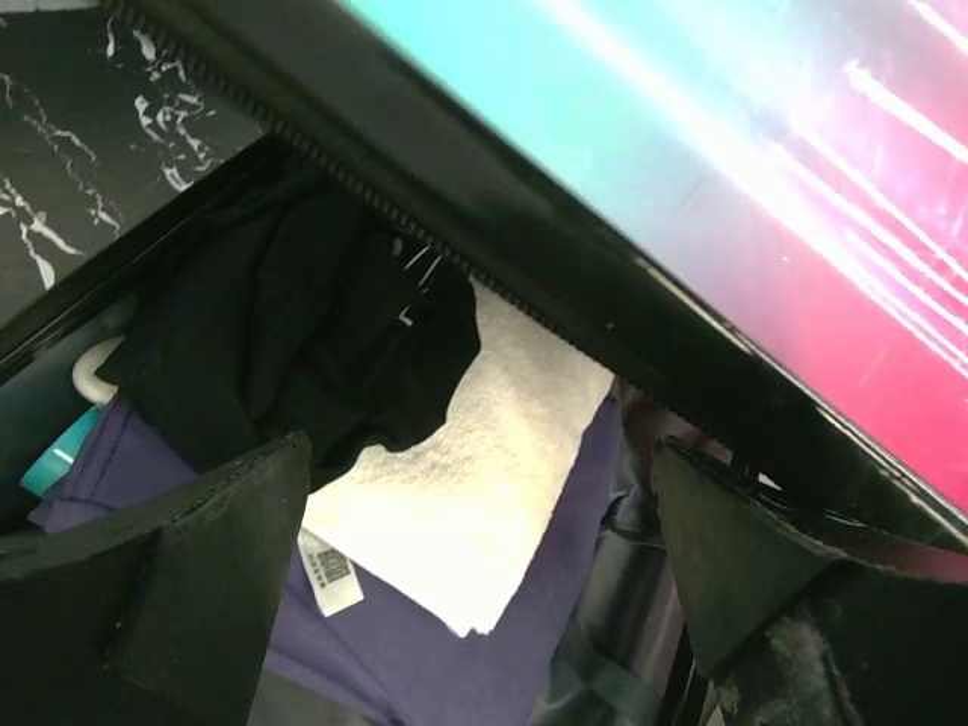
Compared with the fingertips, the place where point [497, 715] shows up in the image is lower.
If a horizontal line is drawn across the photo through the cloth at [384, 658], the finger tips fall above it.
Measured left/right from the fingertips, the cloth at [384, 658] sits 1.9 in left.
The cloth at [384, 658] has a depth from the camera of 11.7 in.
